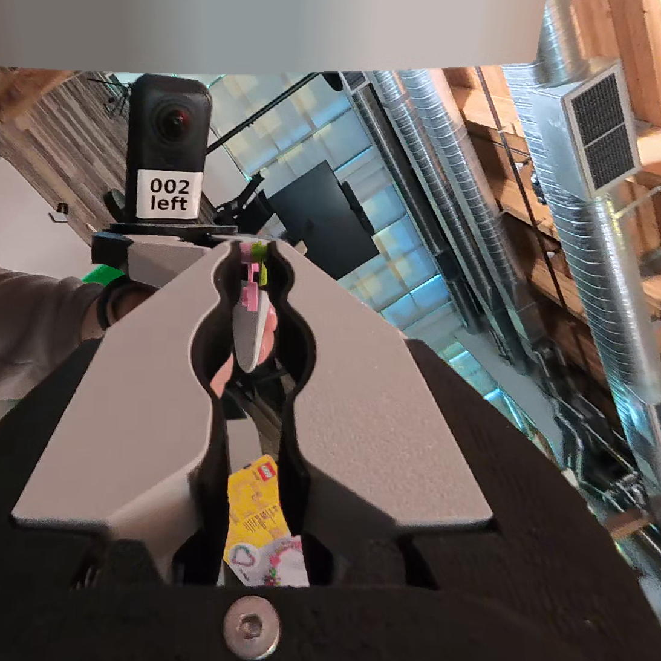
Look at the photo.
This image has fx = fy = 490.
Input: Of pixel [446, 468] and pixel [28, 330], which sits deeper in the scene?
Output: Pixel [28, 330].
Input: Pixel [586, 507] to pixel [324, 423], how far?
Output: Roughly 1.4 inches in a straight line.
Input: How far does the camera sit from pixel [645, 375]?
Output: Somewhere near 166.8 inches.
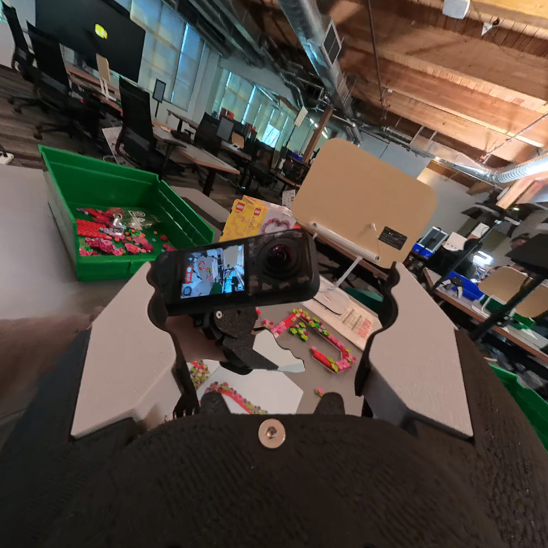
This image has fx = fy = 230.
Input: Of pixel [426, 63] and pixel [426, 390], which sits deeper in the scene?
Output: Pixel [426, 63].
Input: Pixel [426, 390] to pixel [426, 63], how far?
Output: Roughly 204.1 inches in a straight line.
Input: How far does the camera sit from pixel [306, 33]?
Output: Somewhere near 133.7 inches.
